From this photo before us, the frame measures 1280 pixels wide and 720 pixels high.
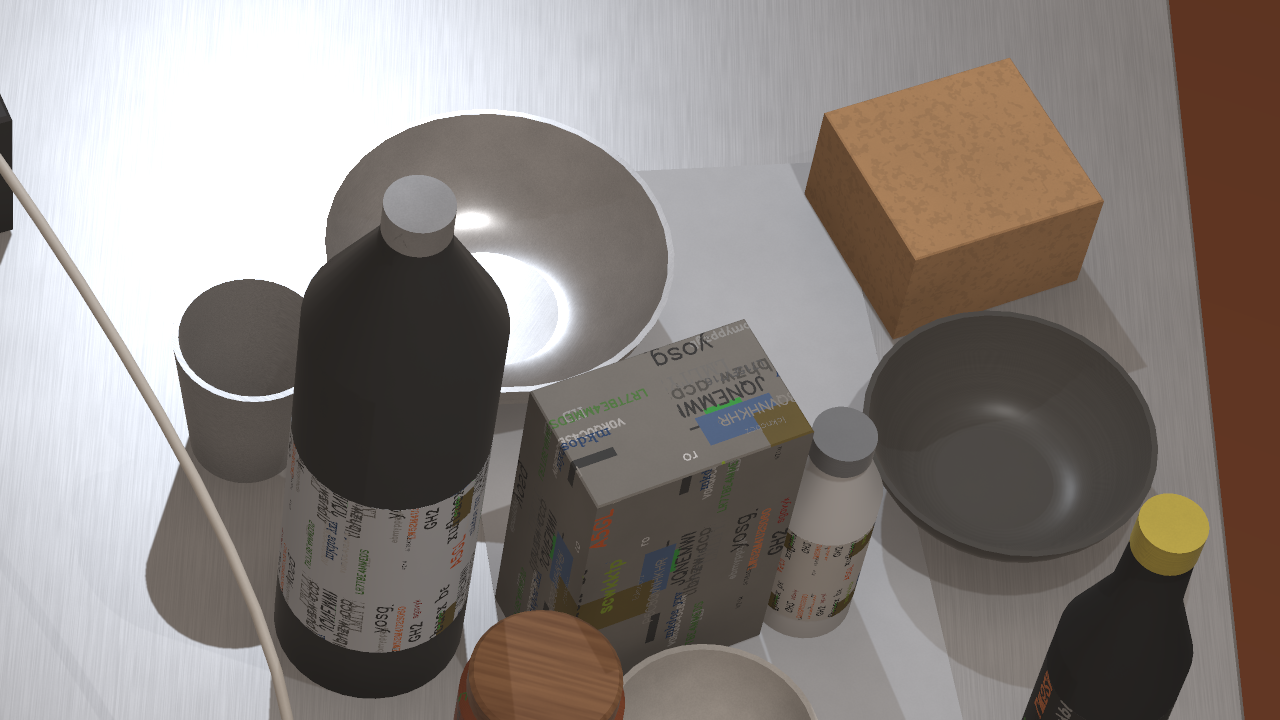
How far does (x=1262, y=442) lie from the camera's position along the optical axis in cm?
290.1

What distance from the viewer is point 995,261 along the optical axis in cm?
199.2

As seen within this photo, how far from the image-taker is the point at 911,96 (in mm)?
2016

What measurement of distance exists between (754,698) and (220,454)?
27.6 centimetres

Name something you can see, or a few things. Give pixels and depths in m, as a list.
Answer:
- cup (240, 359): 1.919 m
- bottle (828, 527): 1.823 m

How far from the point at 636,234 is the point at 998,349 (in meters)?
0.186

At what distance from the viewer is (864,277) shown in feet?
6.618

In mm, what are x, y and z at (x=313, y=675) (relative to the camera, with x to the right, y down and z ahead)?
(-149, 144, 1847)

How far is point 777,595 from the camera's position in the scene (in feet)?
6.159

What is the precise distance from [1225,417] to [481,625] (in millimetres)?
1146

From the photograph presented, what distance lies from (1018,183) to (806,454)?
0.906 ft

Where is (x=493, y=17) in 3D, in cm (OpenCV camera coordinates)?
(-7.6, -17.8, 210.2)

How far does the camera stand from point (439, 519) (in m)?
1.743

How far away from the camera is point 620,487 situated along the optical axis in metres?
1.731

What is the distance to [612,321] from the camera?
197.3cm

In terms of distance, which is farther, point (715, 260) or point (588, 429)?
point (715, 260)

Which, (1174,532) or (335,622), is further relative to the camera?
(335,622)

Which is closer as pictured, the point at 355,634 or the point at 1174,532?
the point at 1174,532
